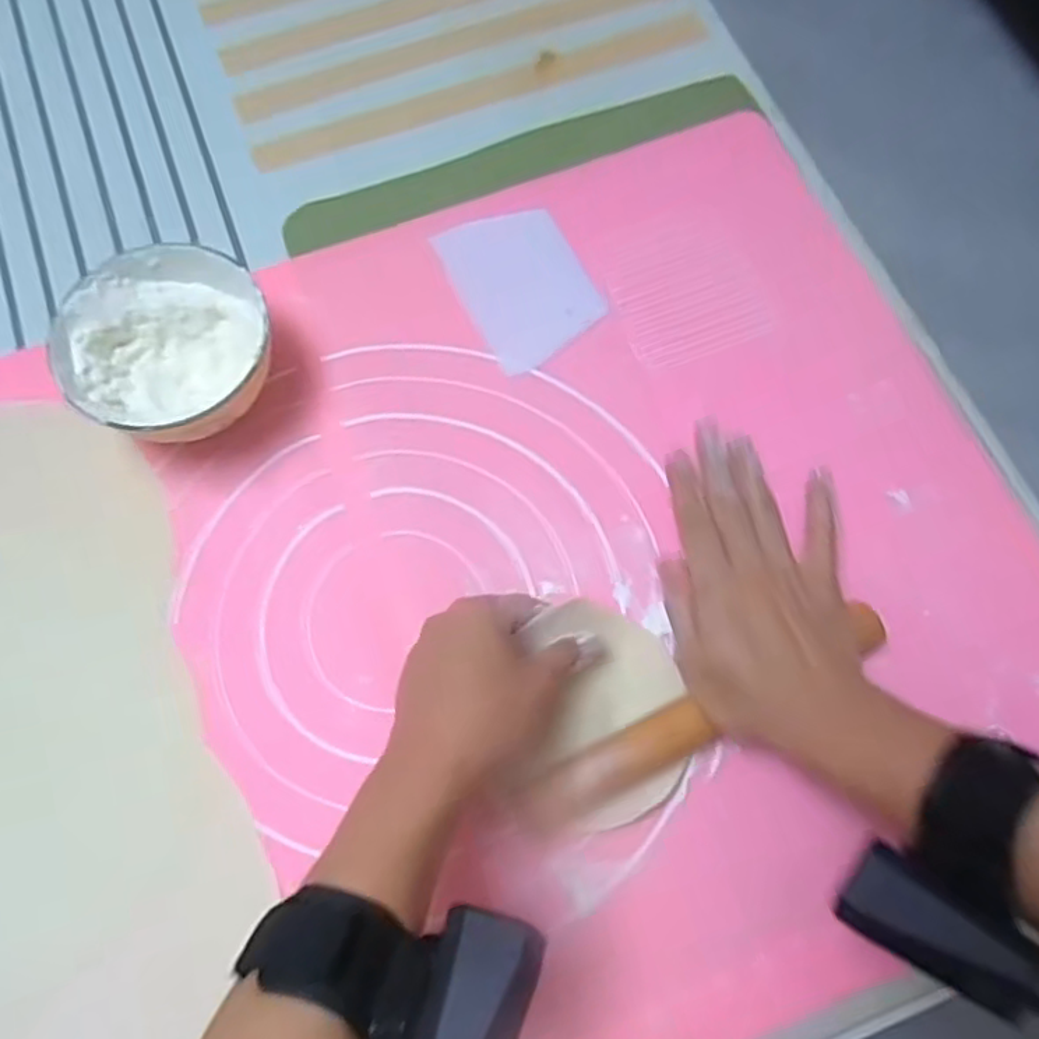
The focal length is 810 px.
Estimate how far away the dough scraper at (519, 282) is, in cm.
51.8
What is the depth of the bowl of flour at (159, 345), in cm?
47.5
